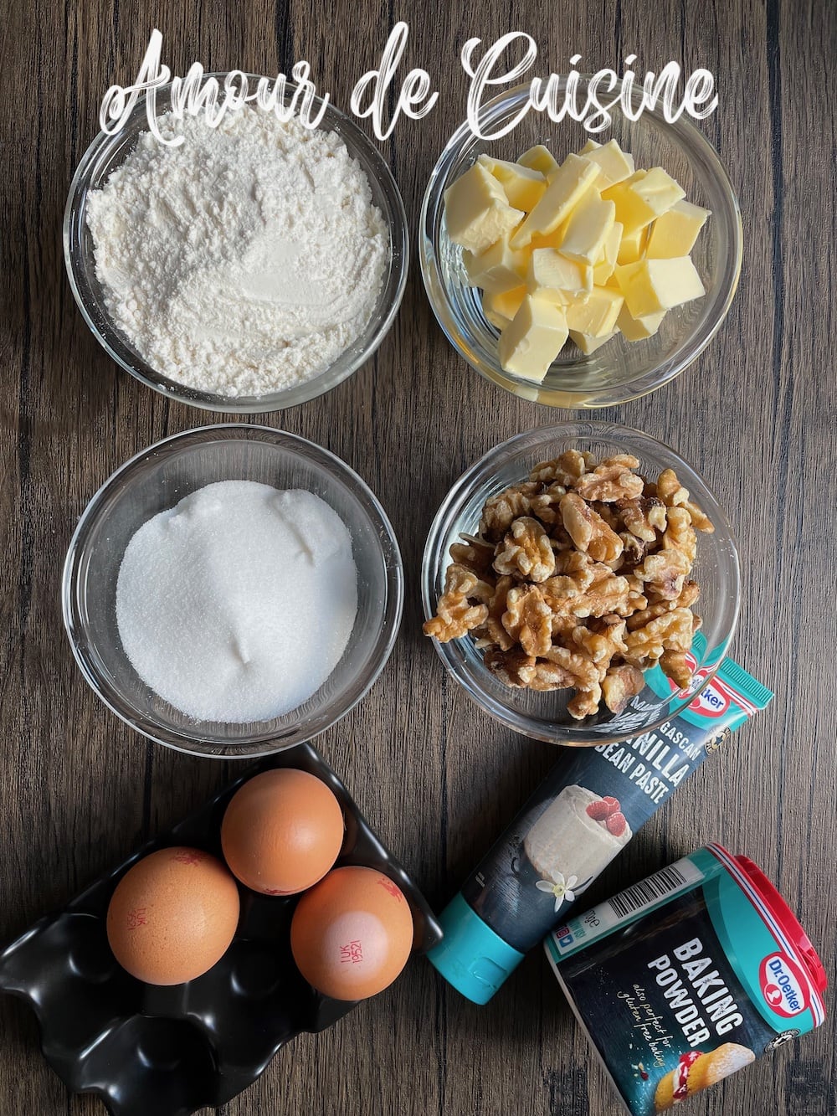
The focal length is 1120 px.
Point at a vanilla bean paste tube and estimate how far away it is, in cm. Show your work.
Position in the image: (578, 833)
Opposite edges: (441, 974), (742, 669)
Apparent size = sqrt((742 - 441)^2 + (974 - 669)^2) = 429 px
Physical size ≈ 16.0 cm
Distance from the camera = focal length * physical size / apparent size = 1120 * 16.0 / 429 = 41.8 cm
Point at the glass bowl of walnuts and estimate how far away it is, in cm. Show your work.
Position in the image: (581, 583)
Opposite edges: (554, 426), (608, 741)
Apparent size = sqrt((608 - 554)^2 + (741 - 426)^2) = 320 px
Physical size ≈ 10.9 cm
Distance from the camera = focal length * physical size / apparent size = 1120 * 10.9 / 320 = 38.1 cm
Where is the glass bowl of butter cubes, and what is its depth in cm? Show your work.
Position in the image: (579, 251)
Opposite edges: (421, 224), (738, 275)
Apparent size = sqrt((738 - 421)^2 + (275 - 224)^2) = 321 px
Physical size ≈ 11.1 cm
Distance from the camera = focal length * physical size / apparent size = 1120 * 11.1 / 321 = 38.7 cm
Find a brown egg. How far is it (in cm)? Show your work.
Position in the image: (172, 915)
Opposite edges: (130, 974), (214, 857)
Apparent size = sqrt((214 - 130)^2 + (974 - 857)^2) = 144 px
Physical size ≈ 4.9 cm
Distance from the camera = focal length * physical size / apparent size = 1120 * 4.9 / 144 = 38.1 cm
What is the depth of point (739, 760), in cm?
44.8
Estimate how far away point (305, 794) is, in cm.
39.2
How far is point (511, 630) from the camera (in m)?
0.371
